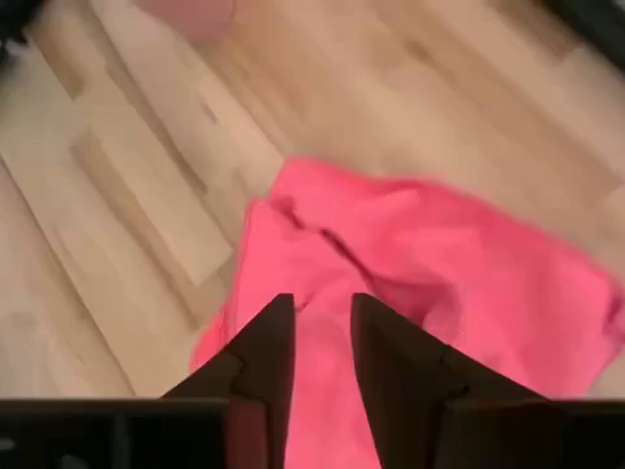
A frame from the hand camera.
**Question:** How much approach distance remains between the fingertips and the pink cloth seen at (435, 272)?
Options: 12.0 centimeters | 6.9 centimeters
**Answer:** 12.0 centimeters

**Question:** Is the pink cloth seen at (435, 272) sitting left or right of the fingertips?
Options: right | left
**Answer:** right

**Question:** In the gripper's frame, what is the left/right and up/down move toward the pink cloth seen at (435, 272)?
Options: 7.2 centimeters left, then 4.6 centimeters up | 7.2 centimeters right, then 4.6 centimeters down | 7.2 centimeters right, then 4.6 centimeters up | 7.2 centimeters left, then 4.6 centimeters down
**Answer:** 7.2 centimeters right, then 4.6 centimeters down

